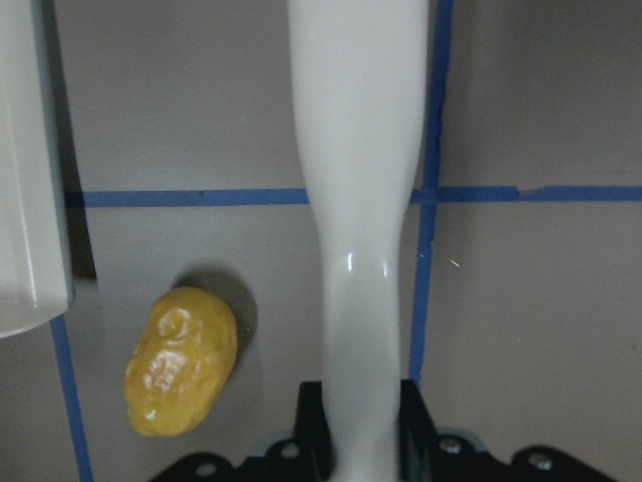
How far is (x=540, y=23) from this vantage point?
0.836ft

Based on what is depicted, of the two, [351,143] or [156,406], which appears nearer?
[351,143]

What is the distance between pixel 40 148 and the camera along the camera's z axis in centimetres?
26.1

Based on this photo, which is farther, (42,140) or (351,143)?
(42,140)

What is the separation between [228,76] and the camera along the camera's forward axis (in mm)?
260

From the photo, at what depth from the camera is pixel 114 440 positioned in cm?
33.2

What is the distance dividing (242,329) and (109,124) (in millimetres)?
150

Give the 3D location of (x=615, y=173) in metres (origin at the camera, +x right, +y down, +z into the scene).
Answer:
(0.175, -0.039, 0.281)

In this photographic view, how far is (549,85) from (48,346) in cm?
35.4

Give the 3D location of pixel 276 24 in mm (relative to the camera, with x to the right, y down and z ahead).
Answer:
(-28, -116, 252)

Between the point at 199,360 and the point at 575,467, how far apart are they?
0.681 ft

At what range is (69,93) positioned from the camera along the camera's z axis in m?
0.261

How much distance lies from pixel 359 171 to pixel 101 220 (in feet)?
0.699

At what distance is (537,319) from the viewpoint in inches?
12.15

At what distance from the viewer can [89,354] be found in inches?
12.25

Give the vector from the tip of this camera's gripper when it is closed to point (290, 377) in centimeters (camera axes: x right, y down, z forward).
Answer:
(-3.6, 3.5, 15.9)

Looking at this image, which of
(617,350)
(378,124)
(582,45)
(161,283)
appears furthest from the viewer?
(617,350)

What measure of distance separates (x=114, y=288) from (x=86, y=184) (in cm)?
6.8

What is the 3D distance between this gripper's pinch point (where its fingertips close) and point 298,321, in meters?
0.149

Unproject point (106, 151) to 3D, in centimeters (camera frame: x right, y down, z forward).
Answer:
(-12.9, -5.1, 27.1)

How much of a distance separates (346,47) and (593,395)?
318 millimetres

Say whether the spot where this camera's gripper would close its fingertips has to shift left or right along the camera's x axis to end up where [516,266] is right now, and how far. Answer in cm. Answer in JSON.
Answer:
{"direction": "right", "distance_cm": 11.0}

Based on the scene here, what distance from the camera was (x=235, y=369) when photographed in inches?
12.46

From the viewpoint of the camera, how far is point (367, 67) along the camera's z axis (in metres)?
0.126

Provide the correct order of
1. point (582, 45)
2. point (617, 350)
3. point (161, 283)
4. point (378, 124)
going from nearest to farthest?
point (378, 124) → point (582, 45) → point (161, 283) → point (617, 350)

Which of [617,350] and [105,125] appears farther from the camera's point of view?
[617,350]

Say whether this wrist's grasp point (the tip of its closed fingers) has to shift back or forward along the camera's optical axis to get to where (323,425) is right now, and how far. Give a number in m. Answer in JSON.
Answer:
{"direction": "back", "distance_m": 0.026}
